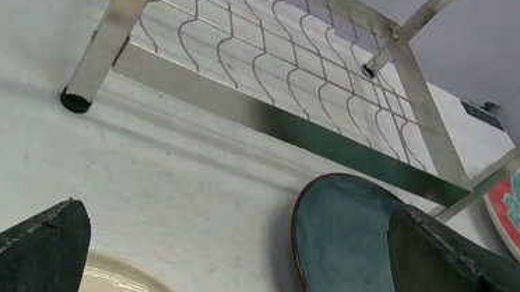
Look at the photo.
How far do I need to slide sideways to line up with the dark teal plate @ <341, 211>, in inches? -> Right 3.3 in.
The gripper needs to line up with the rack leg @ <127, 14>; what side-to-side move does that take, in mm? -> Left 81 mm.
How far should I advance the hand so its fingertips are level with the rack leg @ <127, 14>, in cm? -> ~22.0 cm.
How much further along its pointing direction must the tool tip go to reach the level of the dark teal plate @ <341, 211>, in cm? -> ~19.4 cm.
